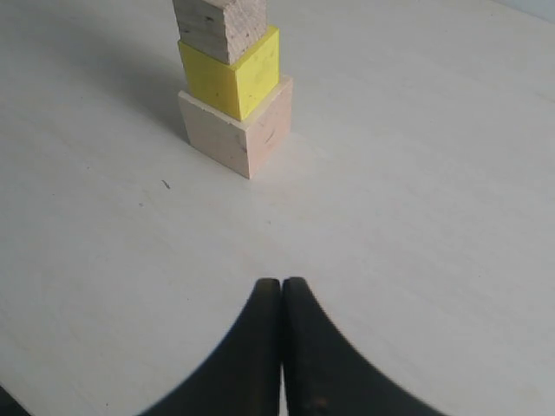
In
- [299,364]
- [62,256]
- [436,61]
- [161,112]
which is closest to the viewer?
[299,364]

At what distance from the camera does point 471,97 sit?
504mm

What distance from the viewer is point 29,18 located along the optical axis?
57.2 cm

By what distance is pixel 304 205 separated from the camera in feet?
1.404

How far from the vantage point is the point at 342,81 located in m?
0.516

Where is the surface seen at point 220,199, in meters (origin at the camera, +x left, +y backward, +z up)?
(0.056, -0.432, -0.008)

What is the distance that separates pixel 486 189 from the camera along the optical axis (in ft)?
1.438

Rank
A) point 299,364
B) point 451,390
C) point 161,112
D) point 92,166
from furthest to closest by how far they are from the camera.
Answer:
point 161,112 → point 92,166 → point 451,390 → point 299,364

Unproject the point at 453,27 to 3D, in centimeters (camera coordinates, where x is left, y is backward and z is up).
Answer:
(-23.2, -56.6, 21.6)

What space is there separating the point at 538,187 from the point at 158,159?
1.294 ft

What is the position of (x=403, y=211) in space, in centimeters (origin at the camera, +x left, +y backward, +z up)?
(-12.6, -42.5, -1.9)

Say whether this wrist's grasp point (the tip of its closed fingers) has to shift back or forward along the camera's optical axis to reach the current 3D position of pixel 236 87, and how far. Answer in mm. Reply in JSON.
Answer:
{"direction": "forward", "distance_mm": 224}

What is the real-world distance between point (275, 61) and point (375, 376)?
0.337 metres

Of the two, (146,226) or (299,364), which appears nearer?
(299,364)

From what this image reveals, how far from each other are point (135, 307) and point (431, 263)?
0.269 m

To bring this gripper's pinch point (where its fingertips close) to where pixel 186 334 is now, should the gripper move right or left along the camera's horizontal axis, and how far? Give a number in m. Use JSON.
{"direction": "left", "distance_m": 0.077}

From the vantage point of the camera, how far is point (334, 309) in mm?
374

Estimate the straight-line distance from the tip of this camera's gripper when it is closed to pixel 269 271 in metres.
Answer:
0.275

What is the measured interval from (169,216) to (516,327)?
1.071 feet

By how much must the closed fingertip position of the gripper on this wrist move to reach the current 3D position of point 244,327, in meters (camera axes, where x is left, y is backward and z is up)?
(0.008, 0.032, 0.006)

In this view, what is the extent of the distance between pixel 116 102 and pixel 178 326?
274 mm

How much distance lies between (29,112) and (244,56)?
0.978 ft

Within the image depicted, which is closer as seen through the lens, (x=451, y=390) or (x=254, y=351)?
(x=254, y=351)

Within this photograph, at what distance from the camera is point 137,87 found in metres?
0.511

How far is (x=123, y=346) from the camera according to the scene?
0.359m

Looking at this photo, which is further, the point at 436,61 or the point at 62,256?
the point at 436,61

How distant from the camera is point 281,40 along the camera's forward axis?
1.815ft
